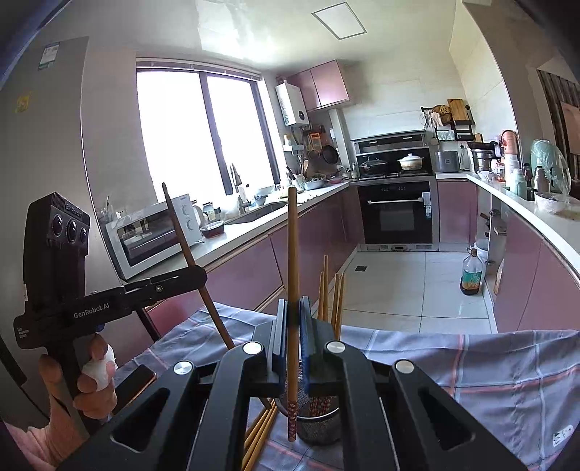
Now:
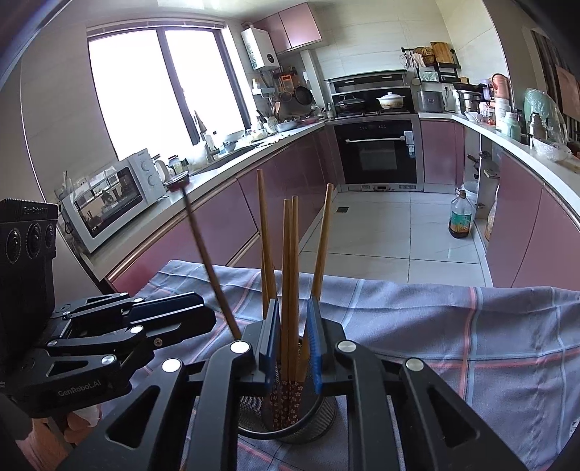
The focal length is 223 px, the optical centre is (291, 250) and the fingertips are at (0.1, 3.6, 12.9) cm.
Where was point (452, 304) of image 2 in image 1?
[444, 346]
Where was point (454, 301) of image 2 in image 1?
[446, 344]
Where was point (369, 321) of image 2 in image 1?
[381, 359]
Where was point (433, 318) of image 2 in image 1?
[428, 357]
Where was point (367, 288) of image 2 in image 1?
[381, 336]
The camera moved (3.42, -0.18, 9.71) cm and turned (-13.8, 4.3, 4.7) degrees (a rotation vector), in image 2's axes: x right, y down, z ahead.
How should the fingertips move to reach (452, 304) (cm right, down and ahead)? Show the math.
Same point in image 1: (444, 346)
Lens distortion: too large to triangulate
Depth by eye ≈ 20.6 cm
Right of the camera ≈ 19.0 cm
Down from the camera ≈ 6.3 cm
From the fingertips = (right, down, depth) − fingertips = (19.0, 6.3, 20.6) − (0.1, 3.6, 12.9) = (18.9, 2.7, 7.7) cm
If I closed now, would that point be between the fingertips? no
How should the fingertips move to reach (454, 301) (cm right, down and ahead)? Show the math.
Same point in image 1: (446, 344)
Lens distortion: too large to triangulate
Depth by eye ≈ 20.7 cm
Right of the camera ≈ 19.4 cm
Down from the camera ≈ 6.0 cm
From the fingertips = (right, down, depth) − fingertips = (19.4, 6.0, 20.7) − (0.1, 3.6, 12.9) = (19.3, 2.4, 7.8) cm
If I closed now, would that point be between the fingertips? no
